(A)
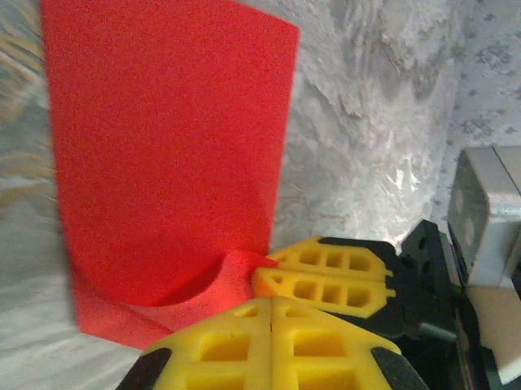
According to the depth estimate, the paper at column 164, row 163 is 11.1 cm from the camera.
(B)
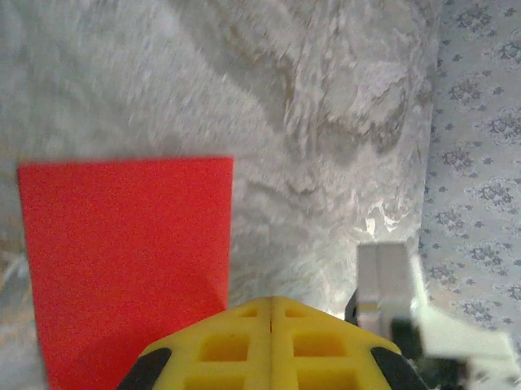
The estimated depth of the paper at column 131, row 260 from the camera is 14.9 cm.
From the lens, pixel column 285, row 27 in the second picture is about 20.7 cm away.
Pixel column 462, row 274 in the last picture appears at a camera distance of 60.9 cm.
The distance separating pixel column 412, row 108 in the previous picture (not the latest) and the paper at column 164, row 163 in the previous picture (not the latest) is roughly 29.6 cm.
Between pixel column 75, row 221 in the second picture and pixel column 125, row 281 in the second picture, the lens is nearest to pixel column 75, row 221 in the second picture.
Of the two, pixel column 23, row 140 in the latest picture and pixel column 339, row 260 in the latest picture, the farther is pixel column 339, row 260 in the latest picture.
